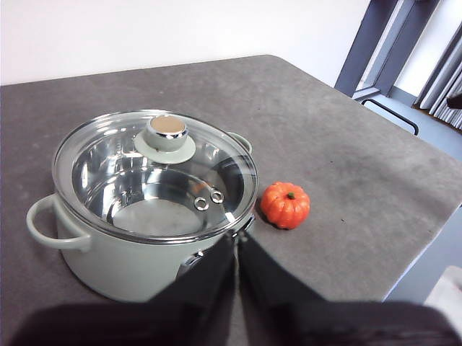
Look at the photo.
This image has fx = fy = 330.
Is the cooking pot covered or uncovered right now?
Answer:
Covered
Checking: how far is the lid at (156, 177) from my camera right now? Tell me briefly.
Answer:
The camera is 49.7 centimeters from the lid at (156, 177).
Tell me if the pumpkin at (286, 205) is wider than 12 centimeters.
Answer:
Nope
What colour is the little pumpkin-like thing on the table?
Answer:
Reddish orange
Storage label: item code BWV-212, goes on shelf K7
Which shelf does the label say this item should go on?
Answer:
Shelf K7
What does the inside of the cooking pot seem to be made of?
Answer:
It seems to be made of shiny metal.
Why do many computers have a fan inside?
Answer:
The fan moves air through the computer to keep its parts from overheating.
